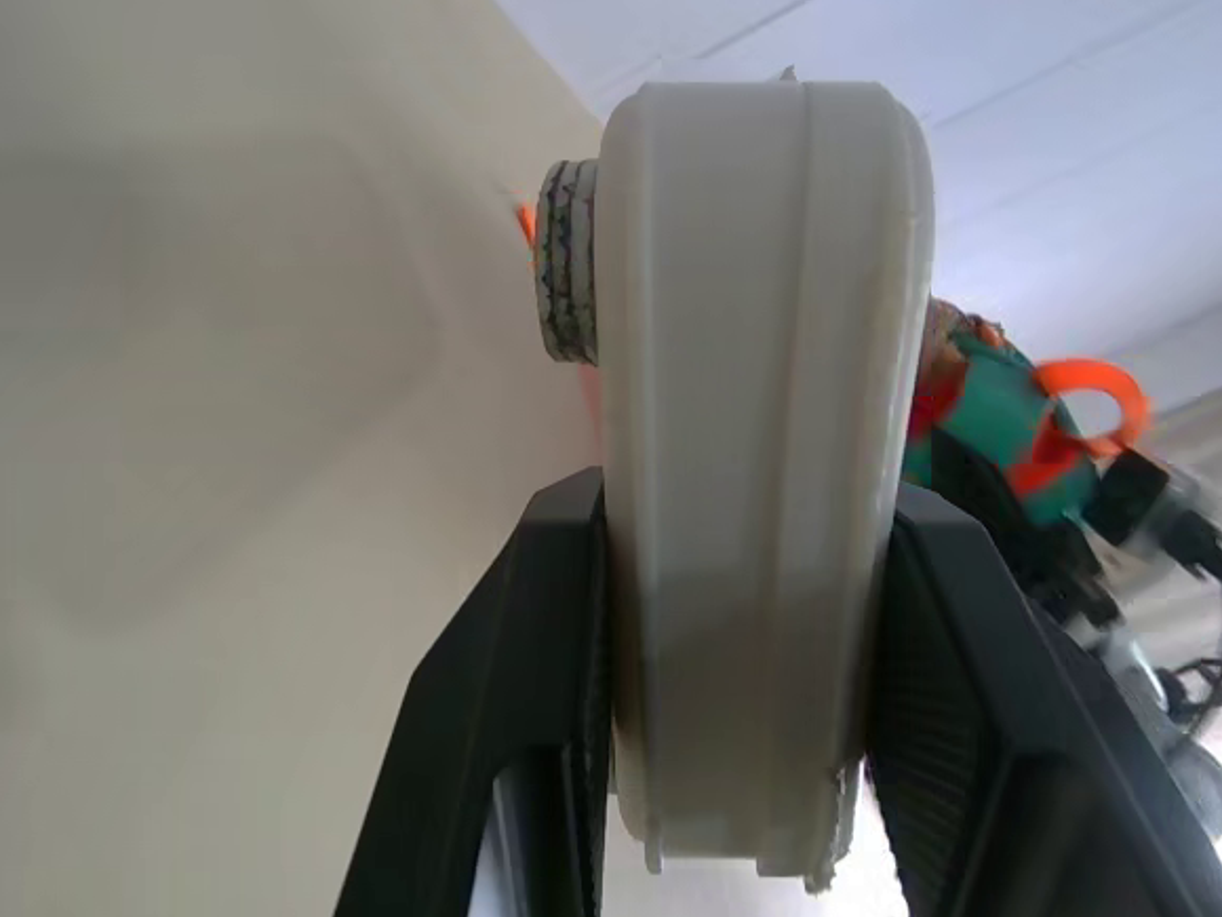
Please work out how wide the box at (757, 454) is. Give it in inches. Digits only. 1.0
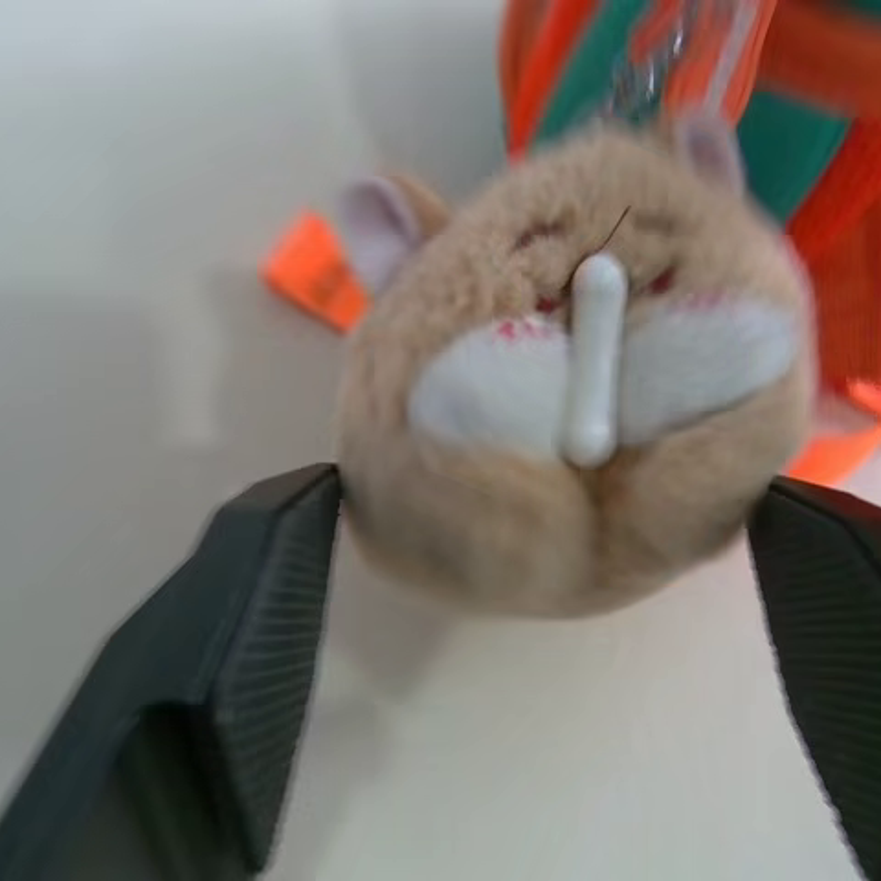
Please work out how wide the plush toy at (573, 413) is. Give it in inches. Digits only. 2.4
